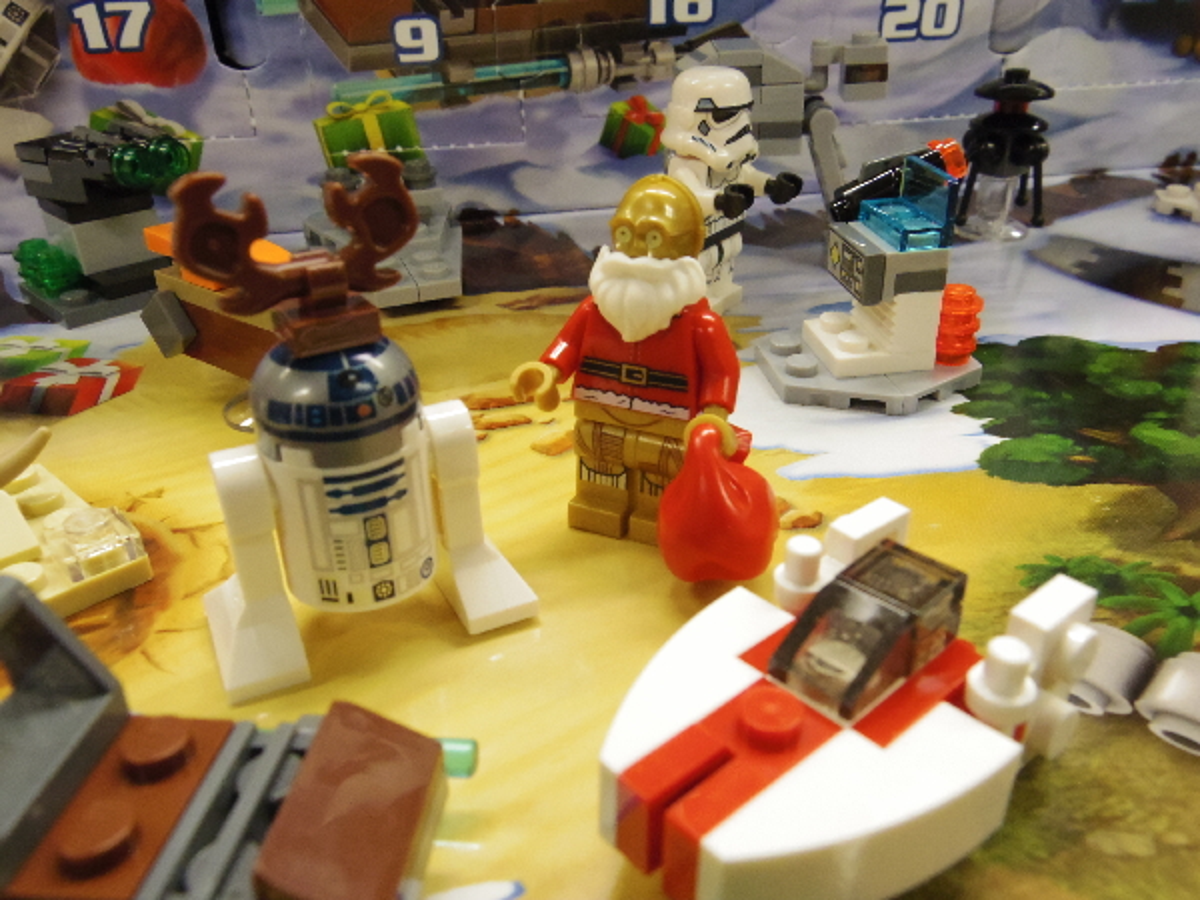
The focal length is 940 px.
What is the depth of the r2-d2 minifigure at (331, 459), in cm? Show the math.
Opposite edges: (172, 194), (307, 675)
Actual size ≈ 4.9 cm
Size in pixels = sqrt((307 - 172)^2 + (675 - 194)^2) = 500 px
Depth = focal length * actual size / size in pixels = 940 * 4.9 / 500 = 9.2 cm
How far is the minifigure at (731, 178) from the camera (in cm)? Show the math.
Opposite edges: (670, 90), (740, 297)
Actual size ≈ 3.9 cm
Size in pixels = sqrt((740 - 670)^2 + (297 - 90)^2) = 219 px
Depth = focal length * actual size / size in pixels = 940 * 3.9 / 219 = 16.7 cm
